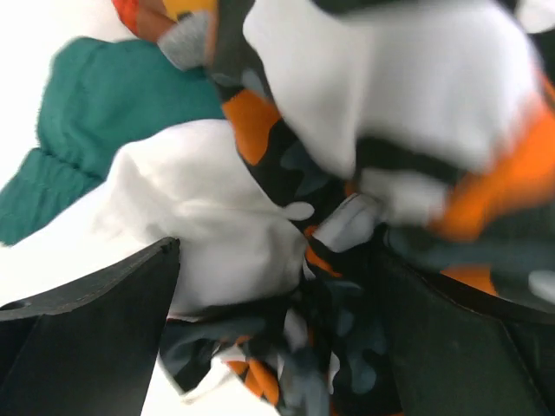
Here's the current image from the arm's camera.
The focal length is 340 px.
Out of pixel (217, 178) and pixel (102, 152), closest to the camera is pixel (217, 178).
From the viewpoint of this photo, pixel (87, 259) is 14 cm away.
In this image, the depth of pixel (361, 348) is roughly 13 cm.
The estimated depth of pixel (25, 81) from the camera is 17 cm.
